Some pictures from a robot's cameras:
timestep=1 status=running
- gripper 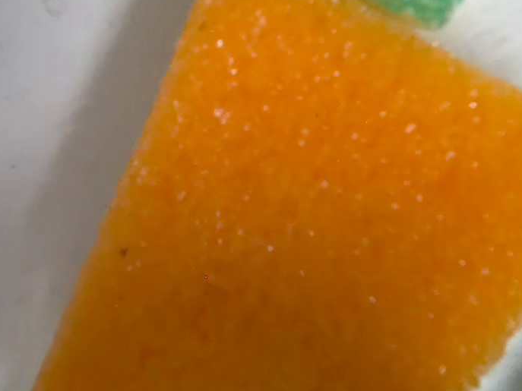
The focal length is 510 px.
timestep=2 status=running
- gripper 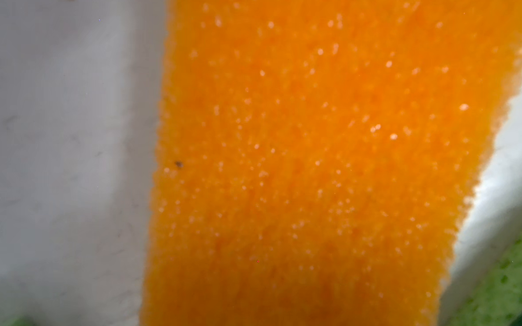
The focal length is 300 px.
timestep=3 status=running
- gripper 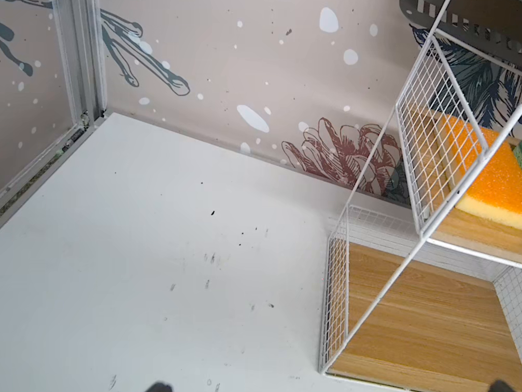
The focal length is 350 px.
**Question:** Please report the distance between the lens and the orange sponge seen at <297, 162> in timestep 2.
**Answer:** Somewhere near 61 mm.

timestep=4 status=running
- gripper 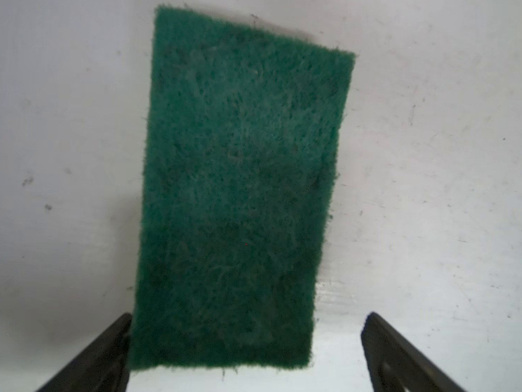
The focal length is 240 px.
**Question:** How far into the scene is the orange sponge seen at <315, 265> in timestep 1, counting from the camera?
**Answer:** Estimated at 85 mm.

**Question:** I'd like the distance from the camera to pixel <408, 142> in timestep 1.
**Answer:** It's about 80 mm away.

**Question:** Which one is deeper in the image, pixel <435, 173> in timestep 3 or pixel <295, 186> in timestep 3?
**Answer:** That would be pixel <295, 186> in timestep 3.

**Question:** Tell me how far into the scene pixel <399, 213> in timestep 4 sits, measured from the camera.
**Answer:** 123 mm, roughly.

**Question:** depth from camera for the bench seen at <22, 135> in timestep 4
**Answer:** Maybe 81 mm.

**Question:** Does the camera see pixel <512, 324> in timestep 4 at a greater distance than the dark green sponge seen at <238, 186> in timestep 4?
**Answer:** yes

